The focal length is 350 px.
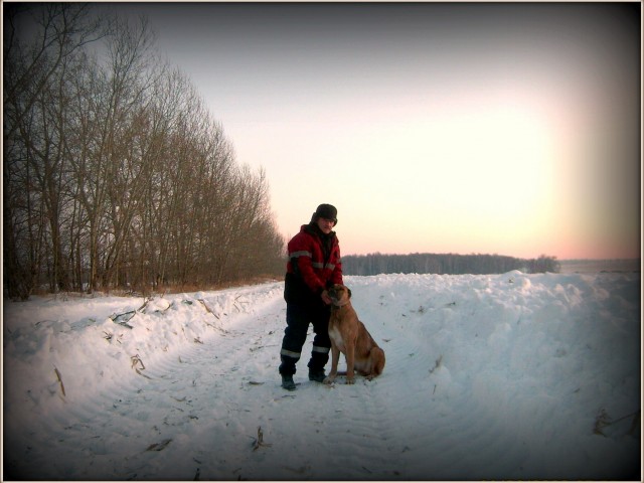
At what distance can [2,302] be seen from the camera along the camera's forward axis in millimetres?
3762

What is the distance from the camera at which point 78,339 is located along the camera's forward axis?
487 centimetres

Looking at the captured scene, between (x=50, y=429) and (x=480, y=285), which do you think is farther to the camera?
(x=480, y=285)

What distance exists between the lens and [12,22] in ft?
18.2

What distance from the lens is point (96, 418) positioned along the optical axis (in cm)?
373

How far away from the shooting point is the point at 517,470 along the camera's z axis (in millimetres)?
2656

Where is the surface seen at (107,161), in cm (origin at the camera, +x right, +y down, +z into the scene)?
(-816, -304, 1327)

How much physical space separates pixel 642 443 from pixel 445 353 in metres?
2.54

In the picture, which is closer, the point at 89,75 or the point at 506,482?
the point at 506,482

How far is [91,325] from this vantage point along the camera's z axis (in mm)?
5652

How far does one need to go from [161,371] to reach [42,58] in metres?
9.92

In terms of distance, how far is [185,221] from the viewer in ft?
74.4

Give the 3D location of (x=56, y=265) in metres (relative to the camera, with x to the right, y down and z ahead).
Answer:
(-8.07, 0.72, 10.63)

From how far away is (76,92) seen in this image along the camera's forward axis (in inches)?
472

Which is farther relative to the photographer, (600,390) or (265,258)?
(265,258)

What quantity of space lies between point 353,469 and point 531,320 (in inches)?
127

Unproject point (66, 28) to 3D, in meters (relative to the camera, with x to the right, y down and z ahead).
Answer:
(-7.41, -6.18, 10.15)

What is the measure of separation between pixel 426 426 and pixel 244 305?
37.8 ft

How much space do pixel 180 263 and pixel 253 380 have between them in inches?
750

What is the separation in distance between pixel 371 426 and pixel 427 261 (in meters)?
77.5

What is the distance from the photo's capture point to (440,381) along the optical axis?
168 inches

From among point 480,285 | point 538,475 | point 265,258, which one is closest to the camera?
point 538,475

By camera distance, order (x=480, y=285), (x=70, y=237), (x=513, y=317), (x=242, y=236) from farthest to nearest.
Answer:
(x=242, y=236), (x=70, y=237), (x=480, y=285), (x=513, y=317)
